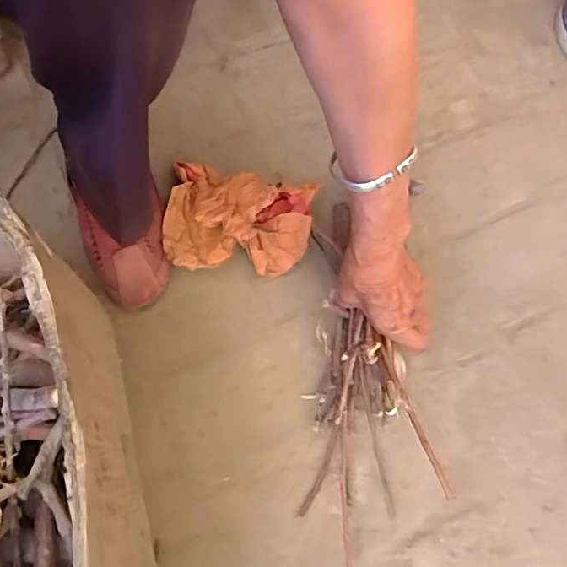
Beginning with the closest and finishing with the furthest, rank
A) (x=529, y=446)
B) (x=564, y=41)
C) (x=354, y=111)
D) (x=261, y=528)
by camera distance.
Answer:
1. (x=354, y=111)
2. (x=261, y=528)
3. (x=529, y=446)
4. (x=564, y=41)

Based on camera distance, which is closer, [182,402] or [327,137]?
[182,402]

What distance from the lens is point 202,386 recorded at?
1.693 feet

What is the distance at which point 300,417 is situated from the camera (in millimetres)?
522

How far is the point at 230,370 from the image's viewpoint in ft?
1.73

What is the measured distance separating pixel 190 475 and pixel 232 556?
75 mm

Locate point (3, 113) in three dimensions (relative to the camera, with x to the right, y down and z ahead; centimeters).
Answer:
(-35.4, -21.4, 57.9)

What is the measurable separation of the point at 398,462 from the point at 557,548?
150 mm

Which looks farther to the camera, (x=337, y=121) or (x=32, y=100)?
(x=32, y=100)

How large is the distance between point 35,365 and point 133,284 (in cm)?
14.0

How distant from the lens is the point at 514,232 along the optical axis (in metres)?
0.63

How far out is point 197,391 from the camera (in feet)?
1.68

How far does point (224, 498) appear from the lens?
1.604ft

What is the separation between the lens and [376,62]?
0.923 feet

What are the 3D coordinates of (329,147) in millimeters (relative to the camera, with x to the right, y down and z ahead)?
(55, -173, 620)

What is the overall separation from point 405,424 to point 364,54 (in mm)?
380

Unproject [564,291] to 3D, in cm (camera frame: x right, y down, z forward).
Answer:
(31.8, 0.4, 61.6)

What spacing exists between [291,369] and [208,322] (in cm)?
9.9

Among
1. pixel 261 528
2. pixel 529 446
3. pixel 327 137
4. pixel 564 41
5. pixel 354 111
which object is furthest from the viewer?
pixel 564 41

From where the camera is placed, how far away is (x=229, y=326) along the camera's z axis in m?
0.54

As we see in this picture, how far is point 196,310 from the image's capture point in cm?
53.8

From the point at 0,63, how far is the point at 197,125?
0.880 feet

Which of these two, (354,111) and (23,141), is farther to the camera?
(23,141)
